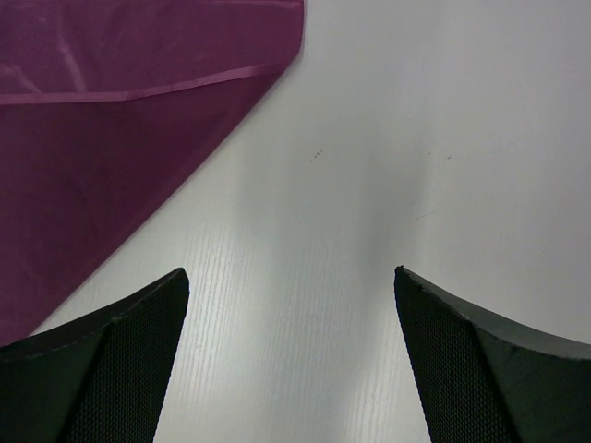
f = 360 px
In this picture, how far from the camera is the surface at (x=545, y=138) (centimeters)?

26.9 cm

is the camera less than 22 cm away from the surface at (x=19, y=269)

No

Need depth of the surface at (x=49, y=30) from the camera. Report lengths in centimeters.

34.7 cm

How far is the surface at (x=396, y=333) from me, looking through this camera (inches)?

11.1 in

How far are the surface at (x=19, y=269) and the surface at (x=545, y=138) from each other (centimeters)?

47.0 cm

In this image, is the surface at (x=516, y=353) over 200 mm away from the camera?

No

